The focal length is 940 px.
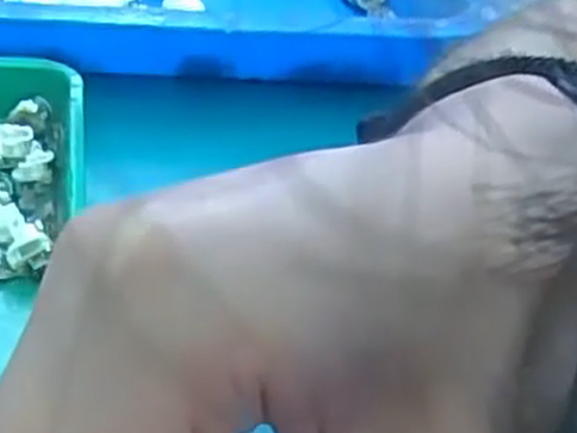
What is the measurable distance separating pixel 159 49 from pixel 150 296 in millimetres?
293

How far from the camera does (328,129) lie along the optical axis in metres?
0.471

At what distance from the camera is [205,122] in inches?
18.00

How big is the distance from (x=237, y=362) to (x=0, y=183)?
206 mm

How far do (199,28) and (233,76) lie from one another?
0.137 ft

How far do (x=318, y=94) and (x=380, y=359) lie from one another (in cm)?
31.9

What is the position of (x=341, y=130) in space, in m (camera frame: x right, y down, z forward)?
(0.025, -0.042, 0.473)

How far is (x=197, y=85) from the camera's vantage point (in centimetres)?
43.9

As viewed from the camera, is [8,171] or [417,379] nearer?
[417,379]

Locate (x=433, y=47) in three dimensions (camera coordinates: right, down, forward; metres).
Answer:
(0.061, -0.074, 0.431)

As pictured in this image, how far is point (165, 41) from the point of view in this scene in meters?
0.403

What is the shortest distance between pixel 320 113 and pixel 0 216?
0.677 ft

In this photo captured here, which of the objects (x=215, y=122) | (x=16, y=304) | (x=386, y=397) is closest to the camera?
(x=386, y=397)

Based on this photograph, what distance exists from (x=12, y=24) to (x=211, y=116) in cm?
11.3

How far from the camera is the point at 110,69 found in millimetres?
419

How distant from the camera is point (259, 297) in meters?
0.132

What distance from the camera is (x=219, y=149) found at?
470mm

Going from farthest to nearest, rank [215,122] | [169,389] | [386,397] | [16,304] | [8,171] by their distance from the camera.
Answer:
[215,122], [8,171], [16,304], [386,397], [169,389]

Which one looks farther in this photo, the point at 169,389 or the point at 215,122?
the point at 215,122

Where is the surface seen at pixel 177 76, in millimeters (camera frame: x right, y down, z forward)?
(-51, -64, 432)

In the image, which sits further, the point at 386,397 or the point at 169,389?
the point at 386,397

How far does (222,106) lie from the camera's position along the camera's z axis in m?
0.452

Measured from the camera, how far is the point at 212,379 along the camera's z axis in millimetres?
129
